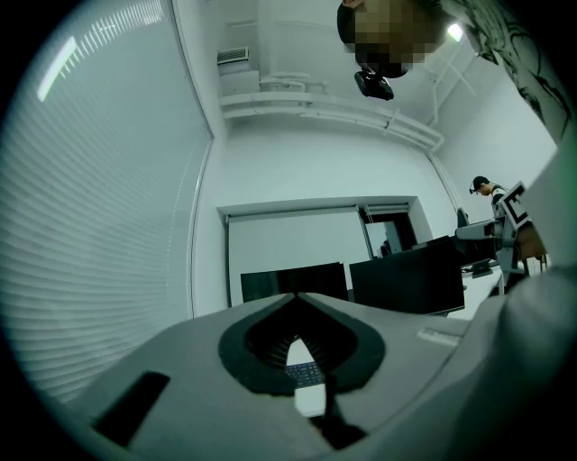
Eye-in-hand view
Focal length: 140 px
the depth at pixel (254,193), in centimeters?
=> around 109.5 centimeters
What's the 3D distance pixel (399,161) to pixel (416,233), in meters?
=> around 0.996 meters
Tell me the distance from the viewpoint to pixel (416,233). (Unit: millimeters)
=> around 1345 millimeters
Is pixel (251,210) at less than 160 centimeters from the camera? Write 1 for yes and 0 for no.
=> 1
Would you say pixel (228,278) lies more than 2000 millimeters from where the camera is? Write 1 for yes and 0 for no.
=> 0
